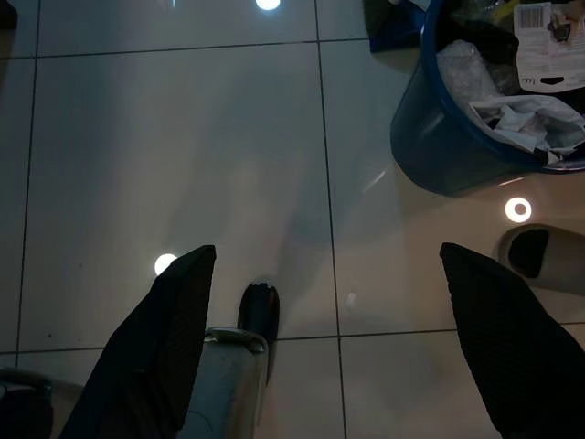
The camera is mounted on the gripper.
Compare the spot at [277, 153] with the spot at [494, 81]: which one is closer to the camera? the spot at [494, 81]
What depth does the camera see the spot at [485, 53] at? 45 cm
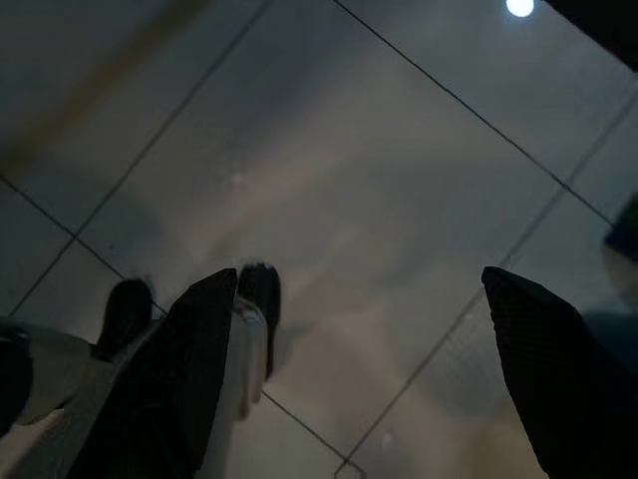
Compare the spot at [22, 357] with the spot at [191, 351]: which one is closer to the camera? the spot at [191, 351]
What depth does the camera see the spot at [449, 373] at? 64 cm
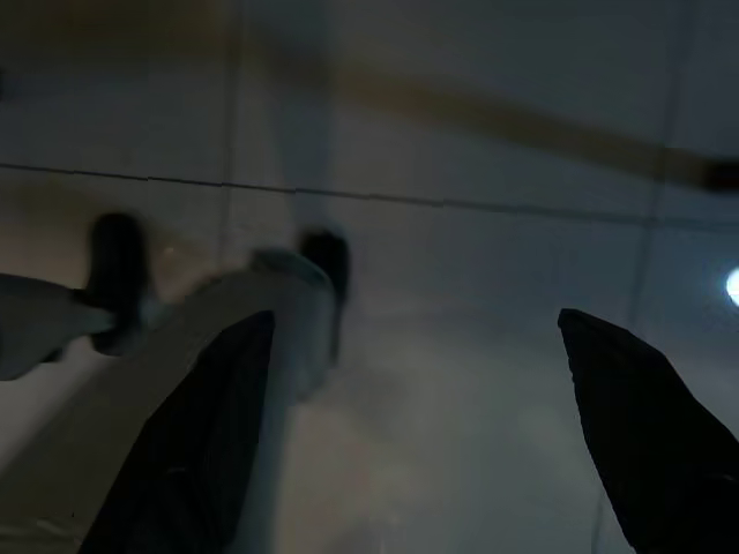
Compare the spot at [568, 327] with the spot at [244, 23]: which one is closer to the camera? the spot at [568, 327]
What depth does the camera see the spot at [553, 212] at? 59 cm
